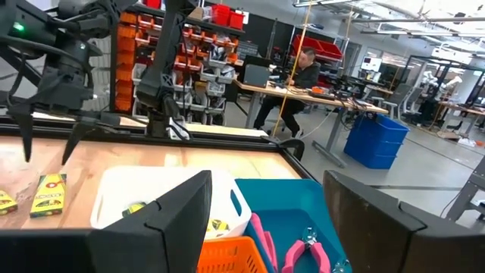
measured fingertip distance to the orange tray at column 229, row 255 - 252 millimetres.
end effector tip to the yellow box at column 48, row 205 distance - 406 millimetres.
